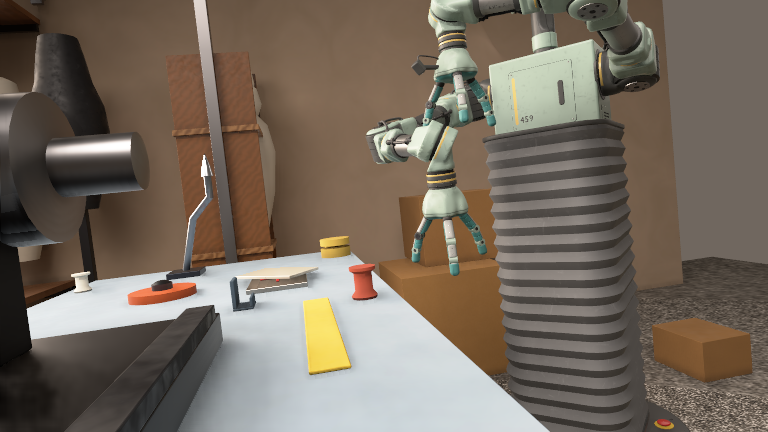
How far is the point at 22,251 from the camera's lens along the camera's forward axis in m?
2.689

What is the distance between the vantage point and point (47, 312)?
3.762 feet

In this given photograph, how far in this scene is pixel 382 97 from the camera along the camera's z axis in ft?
10.917

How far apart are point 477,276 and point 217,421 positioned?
80.21 inches

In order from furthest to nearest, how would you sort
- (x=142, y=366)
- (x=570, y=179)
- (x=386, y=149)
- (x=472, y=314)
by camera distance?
1. (x=472, y=314)
2. (x=570, y=179)
3. (x=386, y=149)
4. (x=142, y=366)

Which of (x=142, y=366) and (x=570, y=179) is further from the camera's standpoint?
(x=570, y=179)

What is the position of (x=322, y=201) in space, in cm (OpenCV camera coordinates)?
(-41.8, -9.9, 327.5)

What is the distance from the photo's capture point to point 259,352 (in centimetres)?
66.5

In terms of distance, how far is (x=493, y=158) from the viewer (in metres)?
1.259

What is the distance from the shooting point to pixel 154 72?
3.055 meters

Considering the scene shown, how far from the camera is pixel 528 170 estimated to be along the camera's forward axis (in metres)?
1.203

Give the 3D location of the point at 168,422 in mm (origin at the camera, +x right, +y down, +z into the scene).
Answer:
(-191, 183, 426)

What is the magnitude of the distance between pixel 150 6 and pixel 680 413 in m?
3.552

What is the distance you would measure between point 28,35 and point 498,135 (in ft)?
10.174

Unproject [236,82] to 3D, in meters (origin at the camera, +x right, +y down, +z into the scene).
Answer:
(-0.788, -0.713, 2.575)

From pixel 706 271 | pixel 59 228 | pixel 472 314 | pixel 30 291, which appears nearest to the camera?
pixel 59 228

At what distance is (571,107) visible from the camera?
122.1cm

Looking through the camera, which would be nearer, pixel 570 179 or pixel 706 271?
pixel 570 179

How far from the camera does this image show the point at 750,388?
79.31 inches

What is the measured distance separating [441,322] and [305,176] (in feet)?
4.700

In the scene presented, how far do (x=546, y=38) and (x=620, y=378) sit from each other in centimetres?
88.8

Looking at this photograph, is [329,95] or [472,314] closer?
[472,314]

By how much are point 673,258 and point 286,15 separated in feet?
11.213
